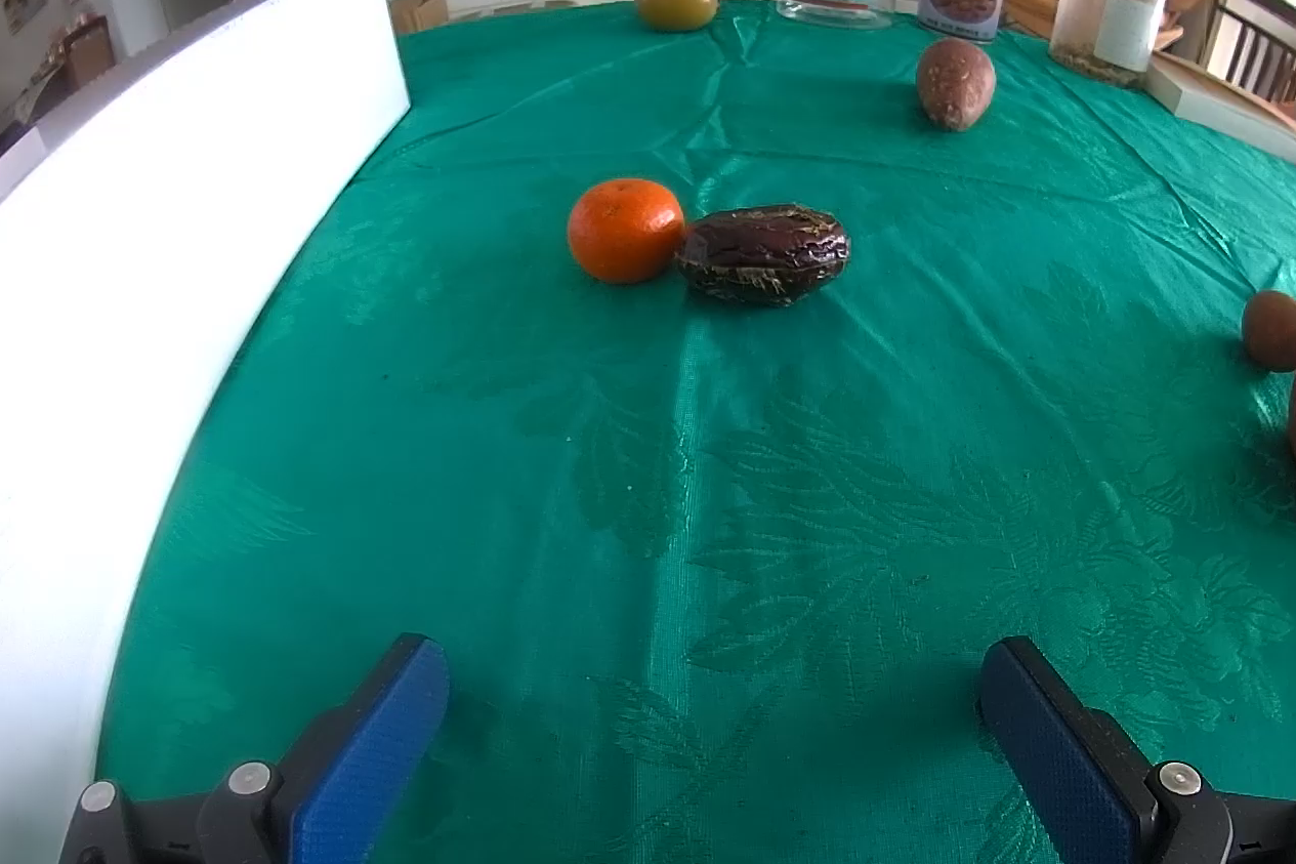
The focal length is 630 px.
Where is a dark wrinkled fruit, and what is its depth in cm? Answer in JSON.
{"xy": [764, 253], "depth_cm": 13.9}
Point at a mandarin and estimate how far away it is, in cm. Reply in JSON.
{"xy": [626, 231], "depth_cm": 14.9}
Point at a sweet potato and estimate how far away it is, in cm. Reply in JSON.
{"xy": [954, 82], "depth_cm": 21.3}
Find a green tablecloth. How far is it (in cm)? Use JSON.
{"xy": [824, 502], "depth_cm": 12.2}
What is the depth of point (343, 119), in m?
0.196
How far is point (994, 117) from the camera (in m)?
0.245
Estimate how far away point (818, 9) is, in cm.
32.5
